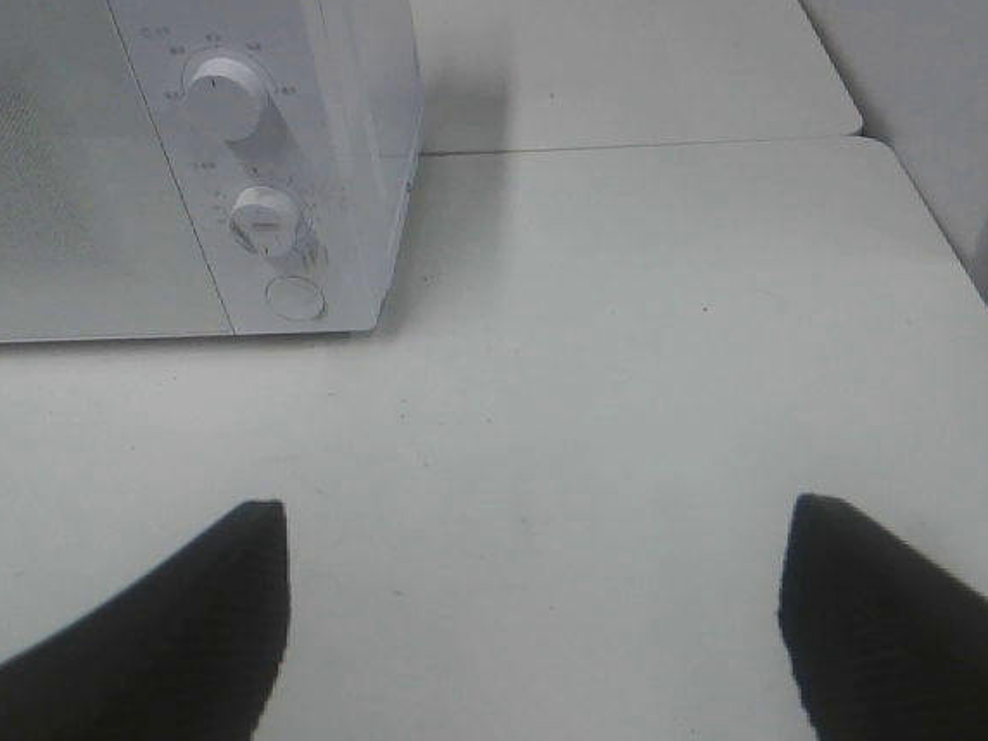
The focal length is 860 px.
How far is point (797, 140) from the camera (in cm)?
74.4
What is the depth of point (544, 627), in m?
0.412
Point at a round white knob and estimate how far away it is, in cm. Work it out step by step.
Pixel: (227, 101)
Edge pixels: (208, 134), (240, 59)
Apparent span = √((240 - 208)² + (134 - 59)²) = 82 px
Real span ≈ 4.1 cm
Distance from the camera = focal length × real span / apparent span = 860 × 4.1 / 82 = 43.0 cm
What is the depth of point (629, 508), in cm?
46.2
